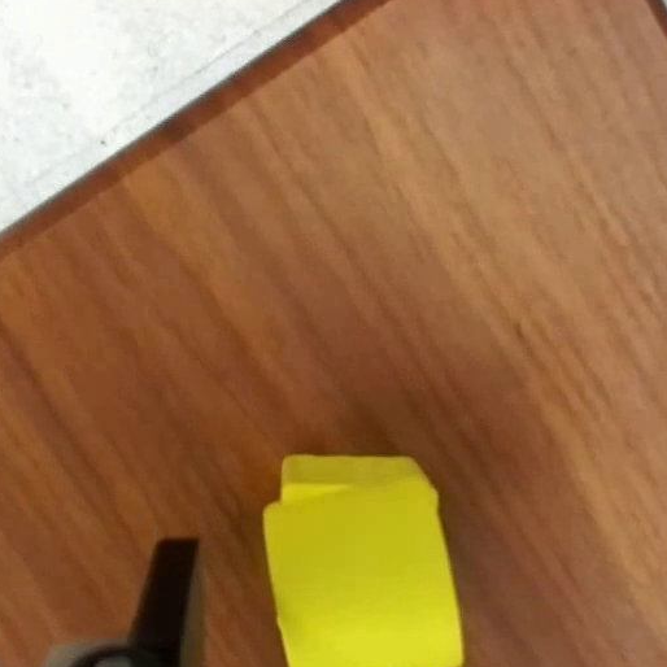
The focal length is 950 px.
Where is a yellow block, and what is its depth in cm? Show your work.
Pixel: (352, 524)
Edge pixels: (271, 580), (446, 549)
Apparent size = sqrt((446 - 271)**2 + (580 - 549)**2) = 178 px
True size ~ 2.9 cm
Depth = focal length * true size / apparent size = 950 * 2.9 / 178 = 15.5 cm
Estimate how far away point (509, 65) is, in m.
0.188
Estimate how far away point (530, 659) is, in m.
0.210
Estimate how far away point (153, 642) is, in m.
0.124
